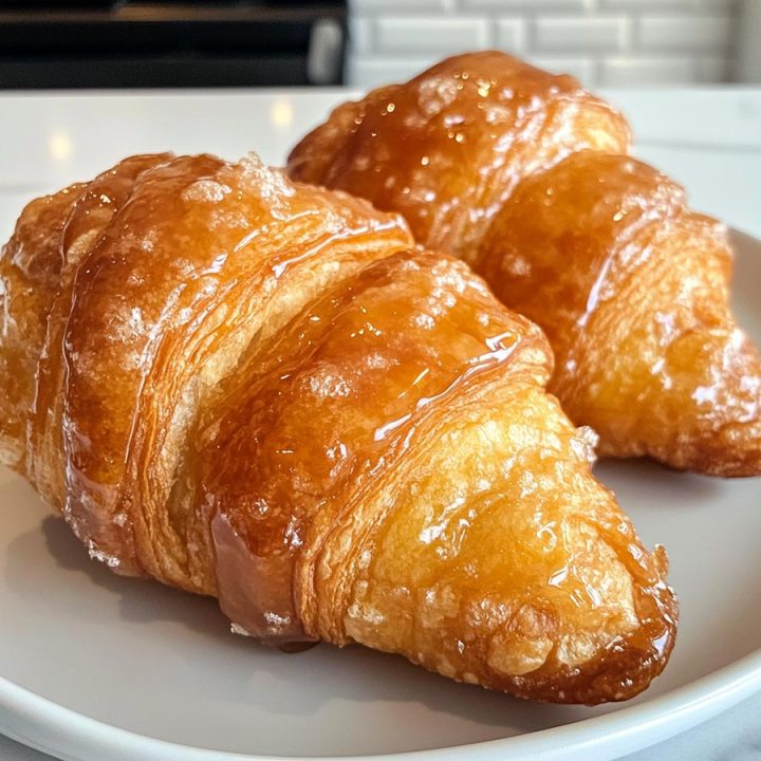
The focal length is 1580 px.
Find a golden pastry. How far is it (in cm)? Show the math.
Pixel: (564, 245)
Endpoints: (387, 87), (758, 435)
Apparent size = sqrt((758 - 387)**2 + (435 - 87)**2) = 509 px
Physical size ~ 11.5 cm
Depth = focal length * physical size / apparent size = 1580 * 11.5 / 509 = 35.7 cm
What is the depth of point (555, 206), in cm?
35.7
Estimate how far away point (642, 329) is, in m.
0.35
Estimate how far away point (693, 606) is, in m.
0.31
